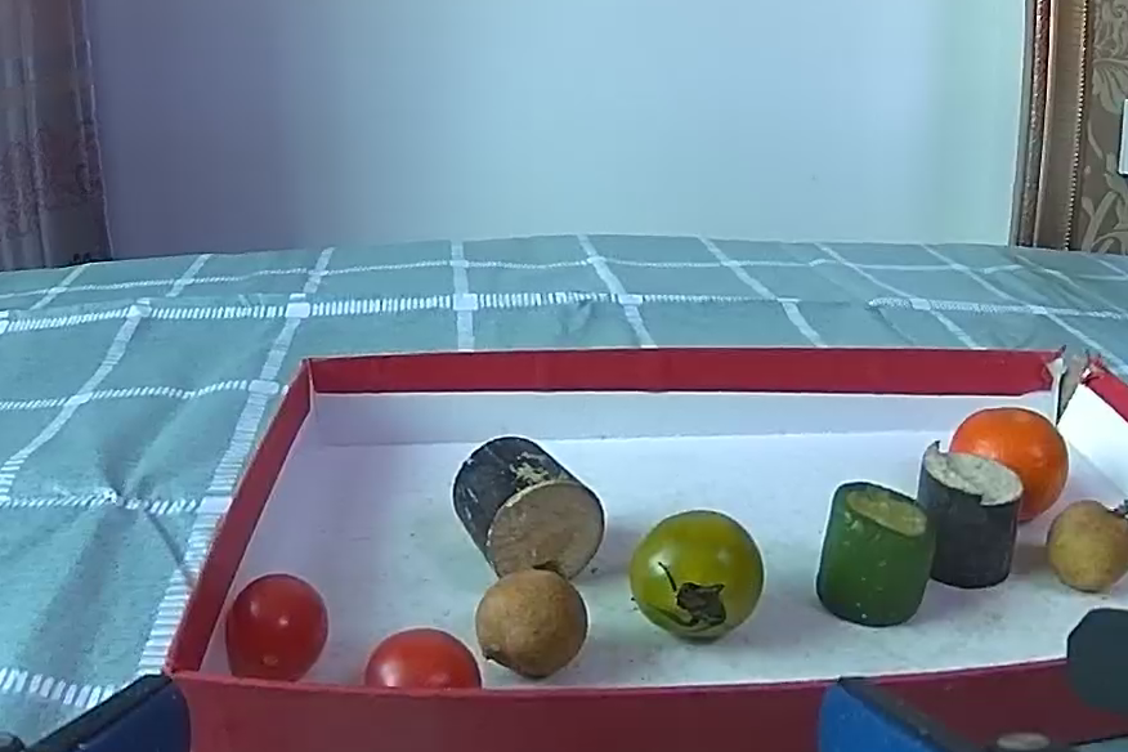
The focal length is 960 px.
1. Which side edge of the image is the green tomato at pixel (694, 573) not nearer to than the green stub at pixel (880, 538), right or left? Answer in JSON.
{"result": "right"}
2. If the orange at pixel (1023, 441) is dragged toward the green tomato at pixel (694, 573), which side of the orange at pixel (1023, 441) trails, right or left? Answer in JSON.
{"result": "right"}
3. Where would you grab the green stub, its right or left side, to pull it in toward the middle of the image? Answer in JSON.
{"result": "left"}
